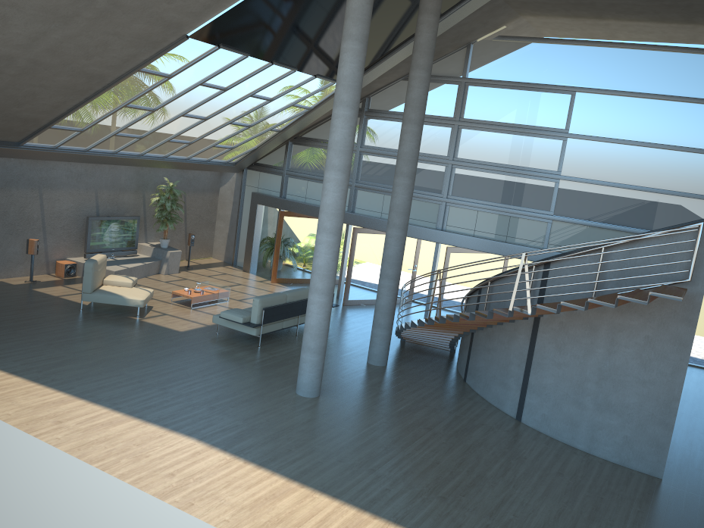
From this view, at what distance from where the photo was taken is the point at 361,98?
1661cm

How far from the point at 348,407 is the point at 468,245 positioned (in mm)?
6266

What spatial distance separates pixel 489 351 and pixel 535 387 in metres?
1.21

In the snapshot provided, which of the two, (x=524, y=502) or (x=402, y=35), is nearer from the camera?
(x=524, y=502)

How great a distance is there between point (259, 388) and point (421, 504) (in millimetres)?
3673

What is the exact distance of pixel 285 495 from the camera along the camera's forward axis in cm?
736

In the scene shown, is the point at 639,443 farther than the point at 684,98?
No

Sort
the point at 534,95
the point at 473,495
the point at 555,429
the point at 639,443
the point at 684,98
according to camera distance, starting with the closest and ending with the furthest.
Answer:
1. the point at 473,495
2. the point at 639,443
3. the point at 555,429
4. the point at 684,98
5. the point at 534,95

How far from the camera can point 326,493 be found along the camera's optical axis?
7523 mm

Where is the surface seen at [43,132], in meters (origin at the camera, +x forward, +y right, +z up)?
(12.95, -5.91, 2.53)

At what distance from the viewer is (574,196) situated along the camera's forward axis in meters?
14.3

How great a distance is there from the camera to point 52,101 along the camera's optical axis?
11.9m

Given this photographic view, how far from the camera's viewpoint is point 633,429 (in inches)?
364

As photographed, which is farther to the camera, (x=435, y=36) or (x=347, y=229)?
(x=347, y=229)

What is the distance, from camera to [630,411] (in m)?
9.25

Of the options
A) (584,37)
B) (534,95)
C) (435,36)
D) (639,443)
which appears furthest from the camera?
(584,37)

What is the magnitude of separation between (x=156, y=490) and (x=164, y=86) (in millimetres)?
7963

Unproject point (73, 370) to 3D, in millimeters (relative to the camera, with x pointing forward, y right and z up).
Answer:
(10121, -4173, -1587)

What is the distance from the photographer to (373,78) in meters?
15.1

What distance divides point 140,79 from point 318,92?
4.48 m

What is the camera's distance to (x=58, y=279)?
1544 centimetres

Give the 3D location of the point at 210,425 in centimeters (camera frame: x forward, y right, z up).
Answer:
(887, -186, -212)

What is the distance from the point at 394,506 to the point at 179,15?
7699 millimetres
